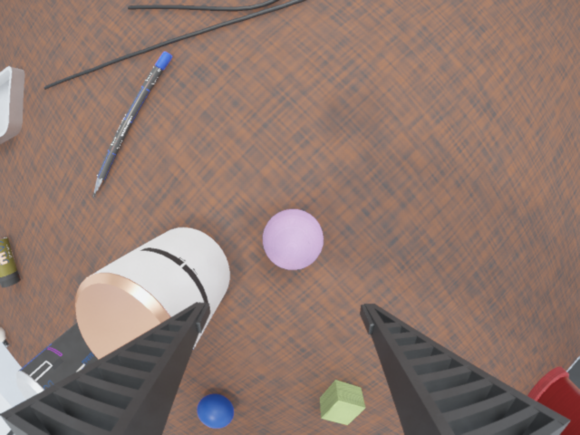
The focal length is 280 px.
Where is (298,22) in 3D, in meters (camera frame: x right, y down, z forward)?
(0.007, -0.156, 0.185)

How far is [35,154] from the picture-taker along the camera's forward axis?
214 millimetres

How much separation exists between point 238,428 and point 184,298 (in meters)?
0.251

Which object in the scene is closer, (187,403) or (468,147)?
(468,147)

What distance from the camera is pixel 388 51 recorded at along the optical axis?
0.186 m

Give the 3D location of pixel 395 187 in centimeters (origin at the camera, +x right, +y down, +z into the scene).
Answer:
(8.3, -2.4, 20.8)

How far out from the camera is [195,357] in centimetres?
24.8

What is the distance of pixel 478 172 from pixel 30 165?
1.516 ft

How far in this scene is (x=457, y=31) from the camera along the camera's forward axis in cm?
17.7

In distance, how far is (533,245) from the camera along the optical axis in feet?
0.692

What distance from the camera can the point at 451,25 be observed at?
17.7 centimetres

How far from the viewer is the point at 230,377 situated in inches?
9.88

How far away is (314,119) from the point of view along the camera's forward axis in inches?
7.90

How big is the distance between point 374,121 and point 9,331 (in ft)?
2.020

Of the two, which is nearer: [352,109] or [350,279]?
[352,109]

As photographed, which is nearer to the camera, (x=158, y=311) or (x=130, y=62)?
(x=158, y=311)

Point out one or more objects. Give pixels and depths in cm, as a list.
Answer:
- battery (7, 265): 22.2 cm
- pen (130, 118): 19.7 cm
- ball (293, 239): 17.6 cm
- cube (342, 402): 21.6 cm
- bulb (3, 337): 26.4 cm
- can (150, 288): 12.1 cm

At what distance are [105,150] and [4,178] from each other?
202 mm
